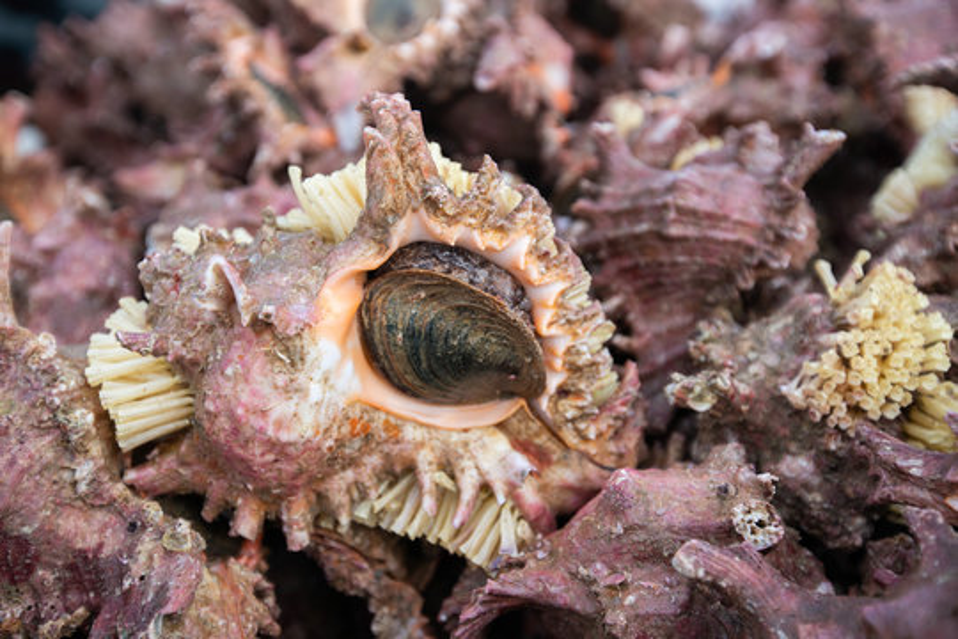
1. Looking at the brown shell at (449, 334), how wide is it?
1.2 inches
2. How wide must the gripper open to fit around the spiny seashell at (330, 389)?
3.4 inches
3. Give me the depth of the spiny seashell at (330, 389).
8.5 inches
